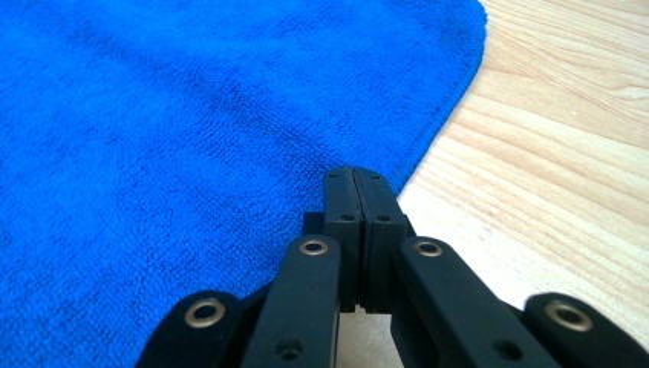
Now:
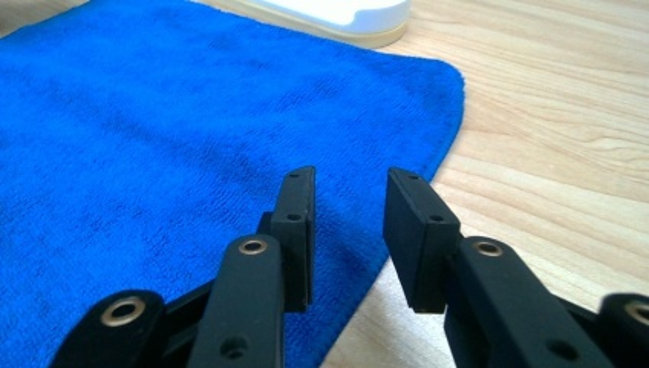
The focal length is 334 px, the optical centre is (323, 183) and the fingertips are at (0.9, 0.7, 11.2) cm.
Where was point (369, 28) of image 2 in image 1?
out of view
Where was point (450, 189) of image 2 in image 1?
[467, 130]
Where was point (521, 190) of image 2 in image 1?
[541, 136]
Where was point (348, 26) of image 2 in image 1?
out of view
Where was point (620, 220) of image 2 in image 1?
[641, 171]
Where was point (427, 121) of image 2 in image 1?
[443, 60]
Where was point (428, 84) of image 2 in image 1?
[447, 18]
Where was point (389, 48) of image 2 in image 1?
out of view
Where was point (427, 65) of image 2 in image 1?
out of view
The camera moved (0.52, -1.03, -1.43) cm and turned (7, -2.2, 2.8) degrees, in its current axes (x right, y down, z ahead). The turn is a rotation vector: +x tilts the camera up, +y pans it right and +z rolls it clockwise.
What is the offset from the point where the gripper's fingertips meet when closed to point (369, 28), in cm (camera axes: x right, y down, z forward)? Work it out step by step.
In image 1: out of view, so can't triangulate
Estimated depth ≈ 20.6 cm
Right of the camera = (x - centre x) × depth / focal length = (369 - 323) × 20.6 / 334 = 2.8 cm
Down from the camera = (y - centre y) × depth / focal length = (28 - 183) × 20.6 / 334 = -9.6 cm
Offset = (right, down, depth) - fingertips = (2.8, -9.6, 20.6) - (0.9, 0.7, 11.2) = (1.9, -10.3, 9.4) cm
Between the fingers? no
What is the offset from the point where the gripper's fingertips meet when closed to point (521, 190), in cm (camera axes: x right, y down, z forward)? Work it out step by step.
In image 1: (541, 136)
Lens distortion: small
Without the rotation = (541, 136) rotated by (-7, 2.2, -2.8) degrees = (555, 165)
Shift in x = 555 - 521 = 34 px
Pixels from centre = 555 - 323 = 232 px
Depth = (focal length × move right - pixels from centre × move ahead) / shift = (334 × 0.52 - 232 × (-1.43)) / 34 = (173.68 - (-331.76)) / 34 = 505.44 / 34 = 14.9 cm
Right of the camera = (x - centre x) × depth / focal length = (521 - 323) × 14.9 / 334 = 8.8 cm
Down from the camera = (y - centre y) × depth / focal length = (190 - 183) × 14.9 / 334 = 0.3 cm
Offset = (right, down, depth) - fingertips = (8.8, 0.3, 14.9) - (0.9, 0.7, 11.2) = (7.9, -0.4, 3.7) cm
Between the fingers? no
